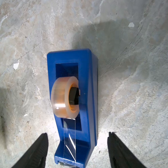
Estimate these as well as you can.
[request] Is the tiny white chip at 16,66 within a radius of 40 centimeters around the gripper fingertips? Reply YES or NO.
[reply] YES
